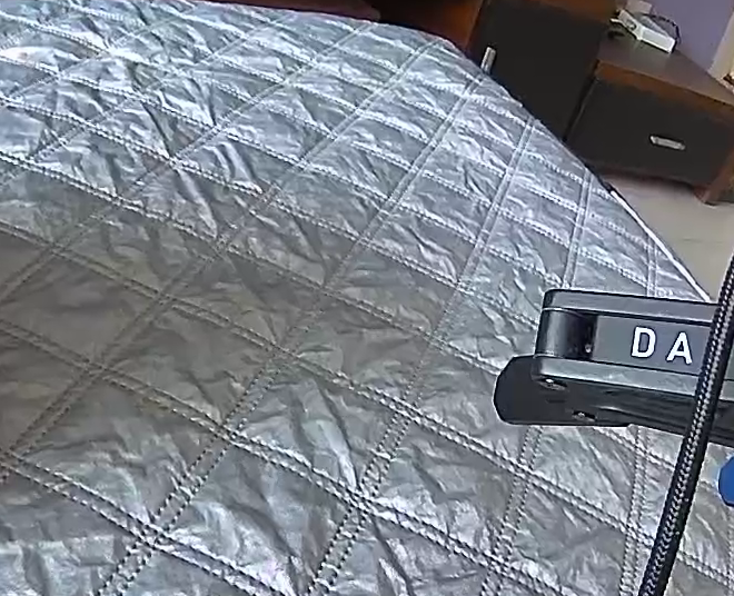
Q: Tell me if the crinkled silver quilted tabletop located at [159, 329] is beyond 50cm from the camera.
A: No
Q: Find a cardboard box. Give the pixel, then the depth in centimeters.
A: Cardboard box not visible
